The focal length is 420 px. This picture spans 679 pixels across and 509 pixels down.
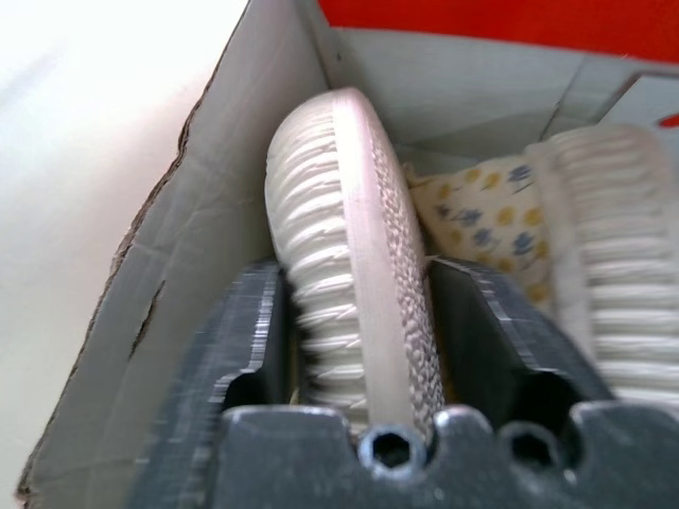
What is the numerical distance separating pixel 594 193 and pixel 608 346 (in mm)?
31

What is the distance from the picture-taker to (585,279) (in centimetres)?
8.0

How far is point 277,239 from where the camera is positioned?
0.279ft

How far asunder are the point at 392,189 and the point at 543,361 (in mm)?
39

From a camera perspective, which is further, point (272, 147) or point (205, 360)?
point (272, 147)

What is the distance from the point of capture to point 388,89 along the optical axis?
0.11m

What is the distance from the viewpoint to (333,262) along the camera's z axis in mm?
73

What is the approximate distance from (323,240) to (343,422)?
3.3cm

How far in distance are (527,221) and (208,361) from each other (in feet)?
0.23

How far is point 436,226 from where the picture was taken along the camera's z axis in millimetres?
105

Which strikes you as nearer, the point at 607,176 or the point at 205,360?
the point at 205,360

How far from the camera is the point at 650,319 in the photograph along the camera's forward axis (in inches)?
2.84

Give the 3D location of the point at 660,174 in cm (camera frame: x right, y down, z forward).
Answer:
(6.3, -1.5, 8.1)

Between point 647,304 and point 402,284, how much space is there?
0.142ft

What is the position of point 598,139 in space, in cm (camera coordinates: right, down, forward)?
(5.7, -2.5, 9.0)

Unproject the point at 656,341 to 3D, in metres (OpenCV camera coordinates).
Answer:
(0.055, 0.015, 0.071)

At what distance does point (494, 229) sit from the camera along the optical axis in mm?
95

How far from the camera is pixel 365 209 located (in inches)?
2.95

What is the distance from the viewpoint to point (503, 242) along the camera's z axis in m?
0.09

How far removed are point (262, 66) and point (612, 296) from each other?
85 mm
